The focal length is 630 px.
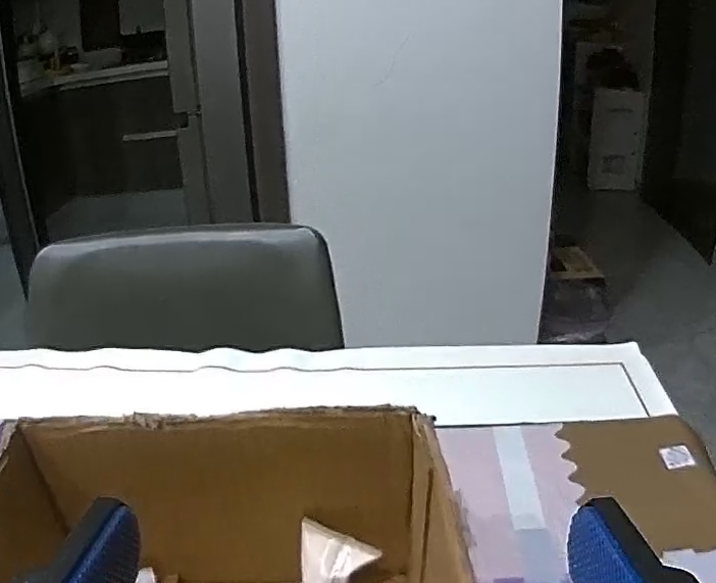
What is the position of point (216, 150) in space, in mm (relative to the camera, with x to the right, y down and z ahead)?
(-356, -358, 1539)

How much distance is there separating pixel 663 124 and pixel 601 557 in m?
3.458

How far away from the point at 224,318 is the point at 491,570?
41.5 centimetres

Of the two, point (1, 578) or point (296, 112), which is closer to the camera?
point (1, 578)

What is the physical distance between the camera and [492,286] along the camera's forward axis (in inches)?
58.57

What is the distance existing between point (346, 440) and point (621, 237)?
281.5 cm

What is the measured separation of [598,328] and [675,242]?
1.446 m

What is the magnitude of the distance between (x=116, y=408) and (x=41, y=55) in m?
3.606

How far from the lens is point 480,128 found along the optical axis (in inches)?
51.82

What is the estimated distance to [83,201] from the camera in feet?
11.101

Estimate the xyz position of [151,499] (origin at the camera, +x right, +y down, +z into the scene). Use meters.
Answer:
(-0.123, 0.122, 0.345)

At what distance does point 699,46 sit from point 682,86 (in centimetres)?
26.3

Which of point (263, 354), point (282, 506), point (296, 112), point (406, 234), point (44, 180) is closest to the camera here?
point (282, 506)

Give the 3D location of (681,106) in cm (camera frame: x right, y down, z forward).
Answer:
(164.3, -95.9, 281.1)

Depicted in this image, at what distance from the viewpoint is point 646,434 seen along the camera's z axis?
51.9cm

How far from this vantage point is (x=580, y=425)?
538 mm

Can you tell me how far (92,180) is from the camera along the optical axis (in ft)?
11.065

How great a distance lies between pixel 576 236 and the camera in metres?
2.832

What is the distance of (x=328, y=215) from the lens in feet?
4.647

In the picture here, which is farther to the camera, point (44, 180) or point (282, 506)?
point (44, 180)

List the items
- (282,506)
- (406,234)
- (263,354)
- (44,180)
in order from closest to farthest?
(282,506), (263,354), (406,234), (44,180)

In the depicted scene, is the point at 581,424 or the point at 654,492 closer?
the point at 654,492

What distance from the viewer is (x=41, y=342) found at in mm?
693
